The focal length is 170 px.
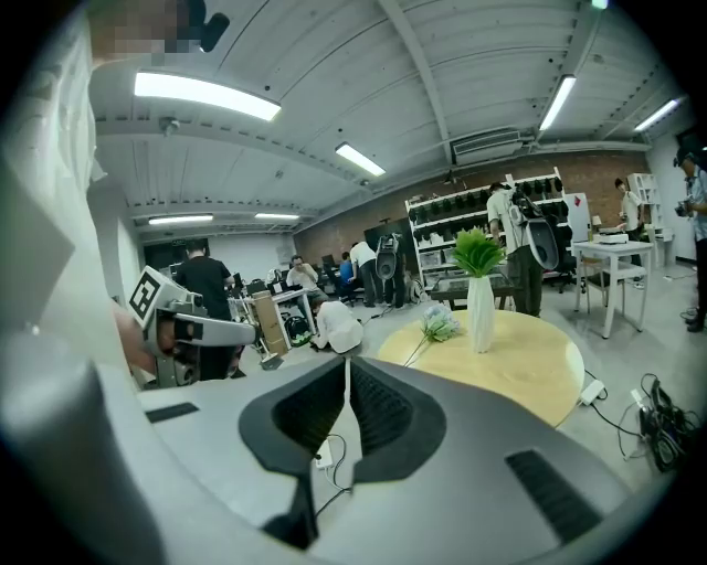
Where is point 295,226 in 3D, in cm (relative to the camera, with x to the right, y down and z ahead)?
(-197.1, -175.1, 541.8)

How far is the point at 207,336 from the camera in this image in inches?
6.16

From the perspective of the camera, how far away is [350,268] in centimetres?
384.7

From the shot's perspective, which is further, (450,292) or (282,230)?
(282,230)

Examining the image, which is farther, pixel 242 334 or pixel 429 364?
pixel 429 364

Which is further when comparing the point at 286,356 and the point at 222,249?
the point at 222,249

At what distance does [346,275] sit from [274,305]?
6.647 ft

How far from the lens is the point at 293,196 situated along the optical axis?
3830mm

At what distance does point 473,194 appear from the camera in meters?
2.399

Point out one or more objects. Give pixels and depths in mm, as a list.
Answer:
- vase [479,315]: 358 mm

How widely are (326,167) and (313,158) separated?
0.345 metres

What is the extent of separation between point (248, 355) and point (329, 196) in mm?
4185

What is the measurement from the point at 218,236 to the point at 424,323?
5.678m

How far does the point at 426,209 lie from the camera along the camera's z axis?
9.604 feet

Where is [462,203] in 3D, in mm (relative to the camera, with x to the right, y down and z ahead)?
(1945, -1329, 2535)

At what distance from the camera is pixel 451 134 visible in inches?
82.36

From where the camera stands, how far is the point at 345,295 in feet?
13.503

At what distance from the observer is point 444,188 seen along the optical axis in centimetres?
287.7
